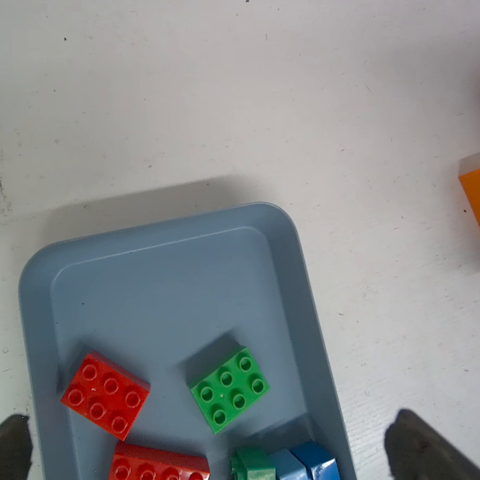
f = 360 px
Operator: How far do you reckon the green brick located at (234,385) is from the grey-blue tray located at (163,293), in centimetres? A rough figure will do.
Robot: approx 8 centimetres
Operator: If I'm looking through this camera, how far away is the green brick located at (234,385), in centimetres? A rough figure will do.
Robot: Estimated at 25 centimetres.
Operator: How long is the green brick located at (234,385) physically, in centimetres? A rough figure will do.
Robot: About 5 centimetres.
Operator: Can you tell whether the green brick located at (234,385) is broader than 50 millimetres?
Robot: no
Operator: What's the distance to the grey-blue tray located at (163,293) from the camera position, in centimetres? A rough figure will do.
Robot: Approximately 27 centimetres.
